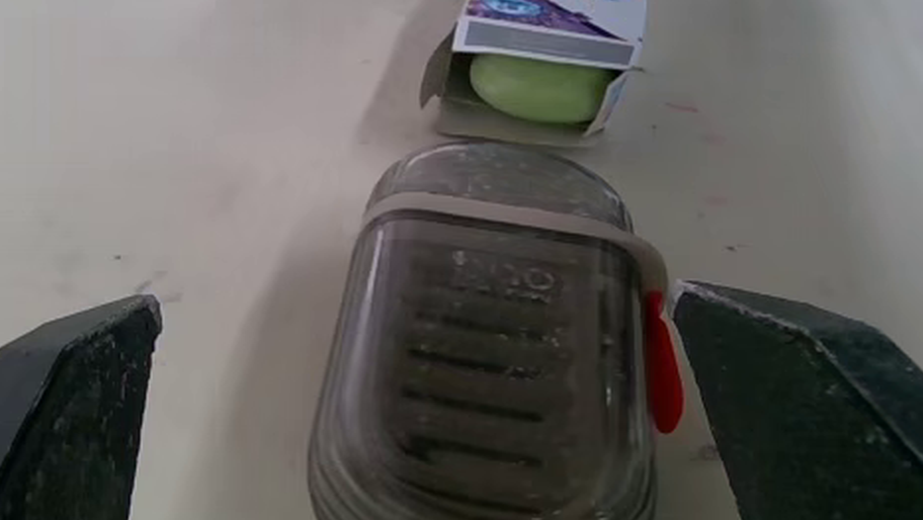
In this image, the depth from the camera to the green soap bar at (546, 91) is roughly 25.3cm.
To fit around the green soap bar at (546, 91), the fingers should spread 2.0cm.
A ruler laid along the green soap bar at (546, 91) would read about 4.3cm.
